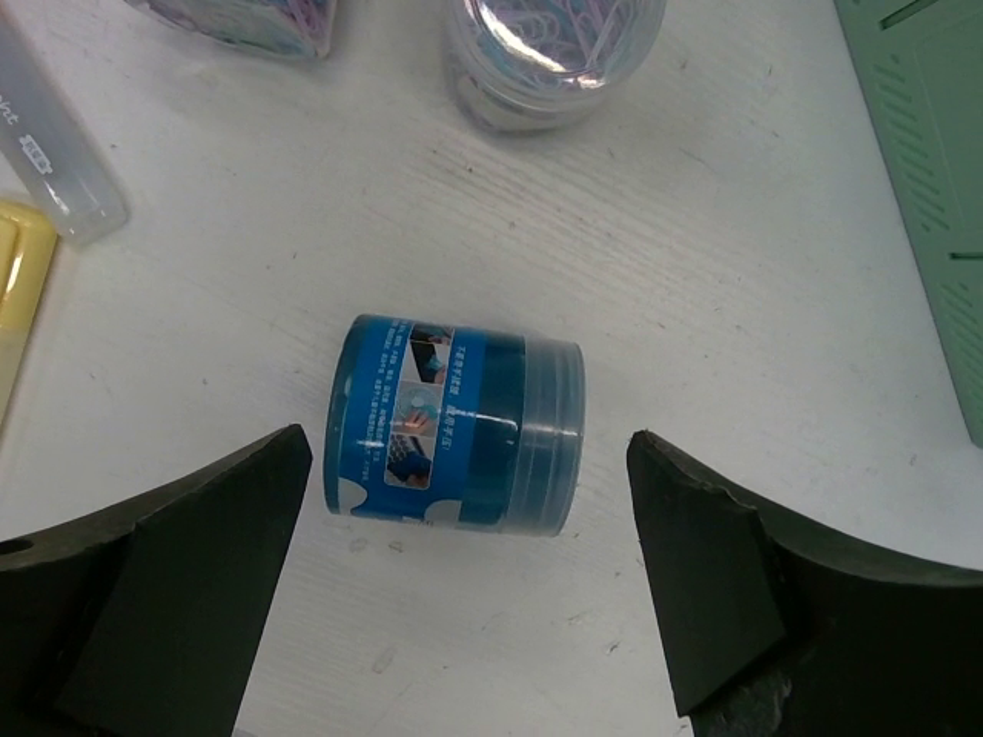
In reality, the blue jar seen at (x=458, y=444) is 0.07 m wide.
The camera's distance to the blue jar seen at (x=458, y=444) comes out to 0.16 m.
